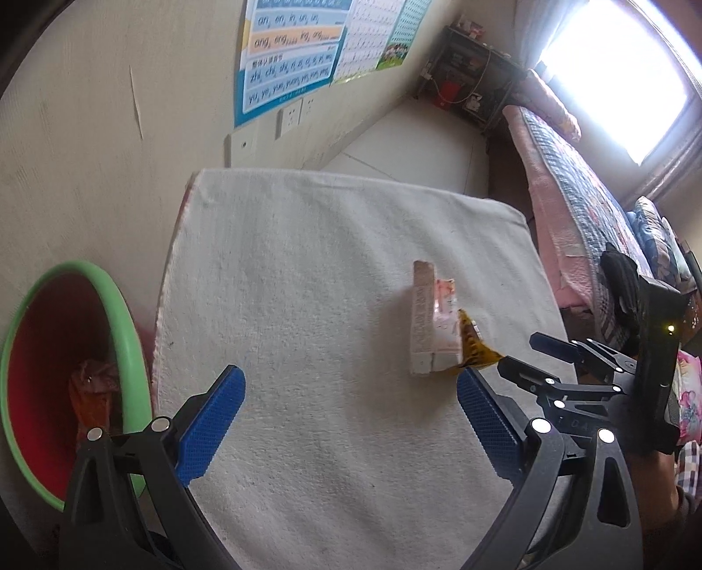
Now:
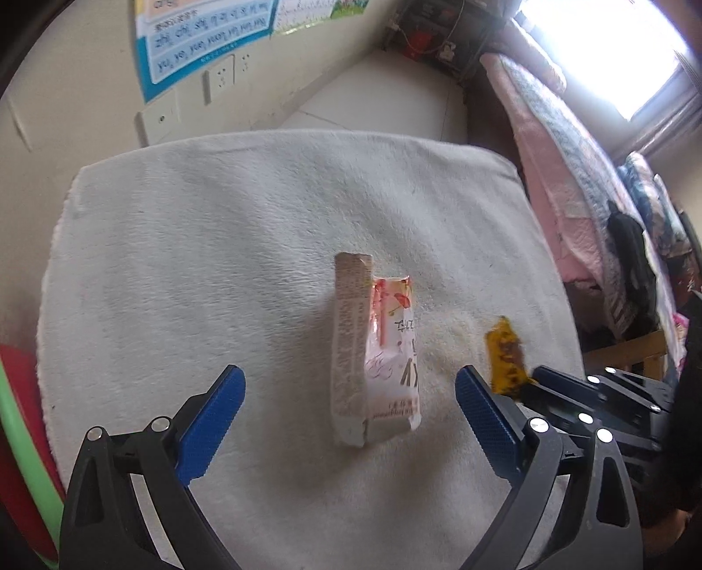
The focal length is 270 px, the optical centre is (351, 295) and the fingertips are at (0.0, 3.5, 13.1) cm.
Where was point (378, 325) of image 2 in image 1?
[438, 303]
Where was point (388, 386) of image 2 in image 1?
[446, 333]
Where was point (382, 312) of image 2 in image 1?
[440, 296]
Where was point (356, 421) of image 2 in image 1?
[427, 354]
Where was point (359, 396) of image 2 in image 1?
[429, 338]
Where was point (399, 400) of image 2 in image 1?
[452, 342]
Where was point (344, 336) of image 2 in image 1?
[419, 306]
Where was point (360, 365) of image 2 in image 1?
[430, 320]
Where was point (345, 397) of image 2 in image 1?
[420, 340]
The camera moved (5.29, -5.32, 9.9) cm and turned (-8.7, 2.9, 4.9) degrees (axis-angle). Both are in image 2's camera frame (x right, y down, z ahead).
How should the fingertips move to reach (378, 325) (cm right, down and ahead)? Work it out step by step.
Same point in image 1: (438, 303)
Lens distortion: small
Without the rotation = (438, 303) rotated by (8.7, -2.9, -4.9) degrees = (422, 255)
Shift in y = 255 − 325 = -70 px
Pixels from centre = 255 − 295 = -40 px
Depth = (focal length × move down − pixels from centre × move ahead) / shift = (270 × (-5.32) − (-40) × 9.9) / (-70) = (-1436.4 − (-396)) / (-70) = -1040.4 / (-70) = 14.9 cm
Right of the camera = (x − centre x) × depth / focal length = (378 − 351) × 14.9 / 270 = 1.5 cm
Down from the camera = (y − centre y) × depth / focal length = (325 − 295) × 14.9 / 270 = 1.7 cm
From the fingertips = (right, down, depth) − fingertips = (1.5, 1.7, 14.9) − (0.0, 3.5, 13.1) = (1.5, -1.8, 1.8) cm
Between the fingers? no
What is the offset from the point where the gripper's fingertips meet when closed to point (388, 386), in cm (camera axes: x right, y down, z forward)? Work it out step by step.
Same point in image 1: (446, 333)
Lens distortion: small
Without the rotation = (446, 333) rotated by (8.7, -2.9, -4.9) degrees = (431, 284)
Shift in y = 284 − 386 = -102 px
Pixels from centre = 284 − 295 = -11 px
Depth = (focal length × move down − pixels from centre × move ahead) / shift = (270 × (-5.32) − (-11) × 9.9) / (-102) = (-1436.4 − (-108.9)) / (-102) = -1327.5 / (-102) = 13.0 cm
Right of the camera ≈ 1.9 cm
Down from the camera ≈ 4.6 cm
From the fingertips = (right, down, depth) − fingertips = (1.9, 4.6, 13.0) − (0.0, 3.5, 13.1) = (1.9, 1.1, -0.1) cm
Between the fingers? maybe
